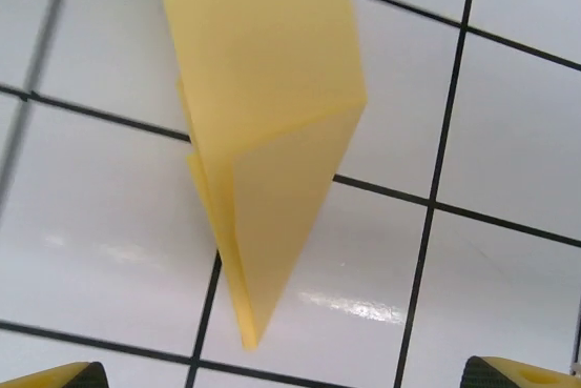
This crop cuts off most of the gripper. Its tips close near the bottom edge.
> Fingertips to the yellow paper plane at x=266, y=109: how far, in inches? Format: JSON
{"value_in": 6}
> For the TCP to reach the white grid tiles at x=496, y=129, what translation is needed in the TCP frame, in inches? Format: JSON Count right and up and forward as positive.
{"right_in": 5, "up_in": 1, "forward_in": 6}
